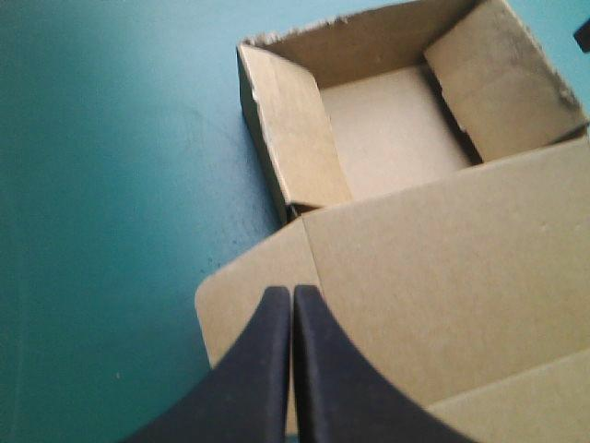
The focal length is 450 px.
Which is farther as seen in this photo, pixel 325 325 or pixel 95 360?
pixel 95 360

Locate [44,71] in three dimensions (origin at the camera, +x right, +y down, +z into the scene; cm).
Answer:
(-28.9, -15.0, 54.1)

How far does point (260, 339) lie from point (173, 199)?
40.9cm

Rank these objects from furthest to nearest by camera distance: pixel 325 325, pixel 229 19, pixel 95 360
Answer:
pixel 229 19 → pixel 95 360 → pixel 325 325

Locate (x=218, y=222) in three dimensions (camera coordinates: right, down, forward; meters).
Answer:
(-0.075, 0.025, 0.470)

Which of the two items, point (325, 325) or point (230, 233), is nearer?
point (325, 325)

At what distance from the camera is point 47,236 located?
1.500 feet

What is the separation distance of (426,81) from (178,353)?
0.407m

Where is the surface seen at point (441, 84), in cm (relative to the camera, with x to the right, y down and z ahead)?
(17.1, -13.1, 52.5)

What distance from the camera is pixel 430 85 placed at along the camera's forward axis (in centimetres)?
54.6

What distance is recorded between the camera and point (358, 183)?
1.601 ft

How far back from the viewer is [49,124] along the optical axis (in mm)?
512

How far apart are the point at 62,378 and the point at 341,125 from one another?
371 mm

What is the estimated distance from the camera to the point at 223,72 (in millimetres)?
550

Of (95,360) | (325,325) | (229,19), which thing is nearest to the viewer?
(325,325)

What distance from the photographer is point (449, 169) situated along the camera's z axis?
0.501 metres

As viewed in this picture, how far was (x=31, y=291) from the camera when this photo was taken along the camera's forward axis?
43.3 cm

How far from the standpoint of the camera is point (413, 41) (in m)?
0.503

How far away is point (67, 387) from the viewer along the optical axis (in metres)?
0.398

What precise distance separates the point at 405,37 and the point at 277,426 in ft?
1.605

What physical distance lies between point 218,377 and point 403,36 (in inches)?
18.76

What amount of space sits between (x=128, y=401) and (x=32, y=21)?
1.540 ft
